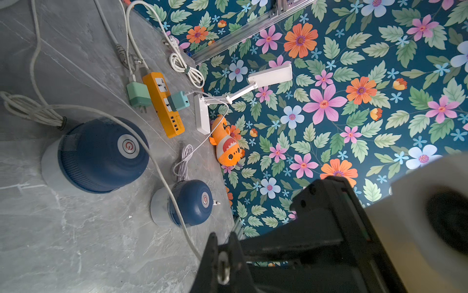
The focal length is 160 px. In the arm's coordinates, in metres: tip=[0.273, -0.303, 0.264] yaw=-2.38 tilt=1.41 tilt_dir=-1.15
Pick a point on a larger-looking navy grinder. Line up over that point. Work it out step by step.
Larger-looking navy grinder: at (101, 155)
Where the gripper would land: (20, 270)
Error right in the picture ~ -0.031 m (as if seen from straight overhead; perspective puts the point's pixel right of the landing spot)
Error up in the picture ~ 0.085 m
Picture right, in the arm's axes = (cos(yaw), sin(yaw)) = (cos(-2.38), sin(-2.38)) = (-0.724, -0.690)
Picture up, in the arm's axes = (-sin(yaw), cos(yaw)) = (0.690, -0.724)
Move = error right * picture right + error up * picture up = -0.031 * (-0.724, -0.690) + 0.085 * (0.690, -0.724) = (0.081, -0.040) m
New position = tip + move = (0.273, -0.303) + (0.081, -0.040) = (0.354, -0.343) m
Distance to move = sqrt(0.081**2 + (-0.040)**2) = 0.090 m
Lined up to begin with (within 0.02 m)? 0.090 >= 0.02, so no
